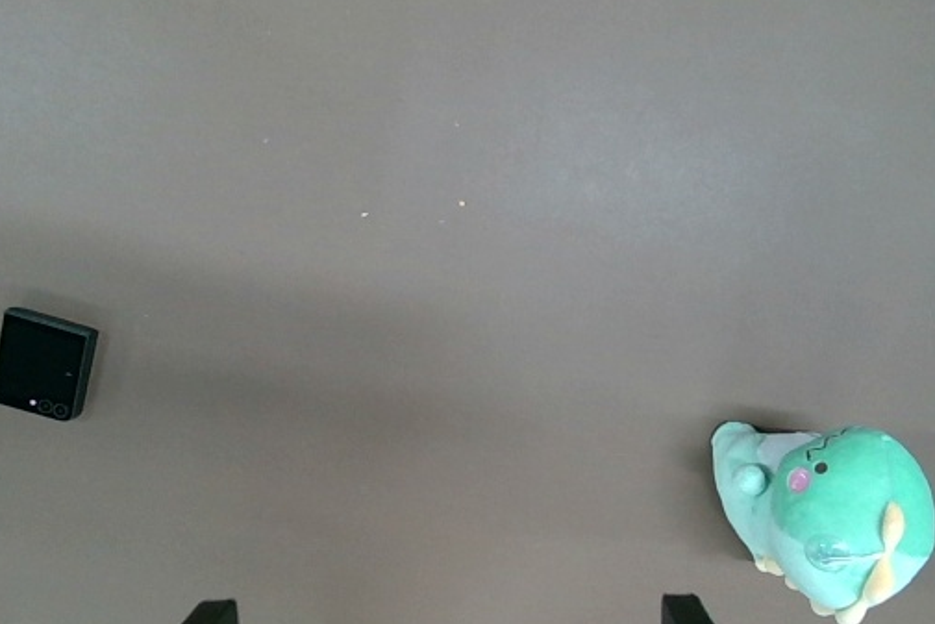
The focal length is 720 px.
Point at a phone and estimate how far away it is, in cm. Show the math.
Location: (45, 363)
Opposite edges: (31, 412), (53, 317)
Size in the image = sqrt((53 - 31)^2 + (412 - 317)^2) = 98 px
Real size ≈ 8.6 cm
Distance = focal length * real size / size in the image = 720 * 8.6 / 98 = 63.2 cm
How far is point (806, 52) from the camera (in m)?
0.571
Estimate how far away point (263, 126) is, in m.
0.581
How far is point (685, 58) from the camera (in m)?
0.572
